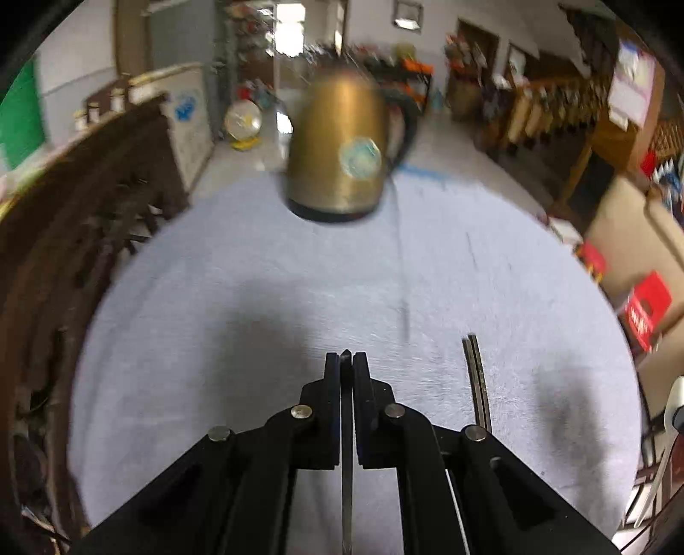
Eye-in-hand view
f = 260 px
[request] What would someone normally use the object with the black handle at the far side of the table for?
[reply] It is normally used for boiling and pouring water.
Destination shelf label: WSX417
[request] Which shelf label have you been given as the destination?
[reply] WSX417
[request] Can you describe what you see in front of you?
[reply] My black gripper is over a round, pale grey tabletop with a gold-coloured kettle at the far side and a pair of thin sticks on the right, in a cluttered room.
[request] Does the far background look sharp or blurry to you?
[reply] Somewhat blurry
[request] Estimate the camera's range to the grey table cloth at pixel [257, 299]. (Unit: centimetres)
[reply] 31.7 centimetres
